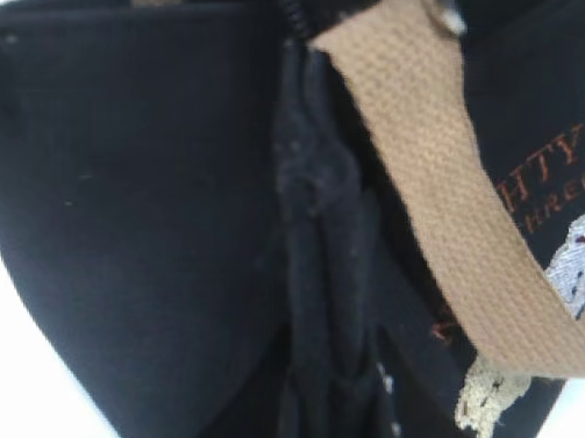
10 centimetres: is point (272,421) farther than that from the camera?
no
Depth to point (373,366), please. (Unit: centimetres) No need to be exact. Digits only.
10
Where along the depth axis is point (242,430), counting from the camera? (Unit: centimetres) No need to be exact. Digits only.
8
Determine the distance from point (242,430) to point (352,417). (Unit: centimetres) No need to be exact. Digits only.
2
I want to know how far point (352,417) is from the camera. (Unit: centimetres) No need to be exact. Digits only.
9
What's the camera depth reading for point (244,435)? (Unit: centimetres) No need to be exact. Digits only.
8
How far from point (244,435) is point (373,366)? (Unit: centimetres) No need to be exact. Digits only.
3
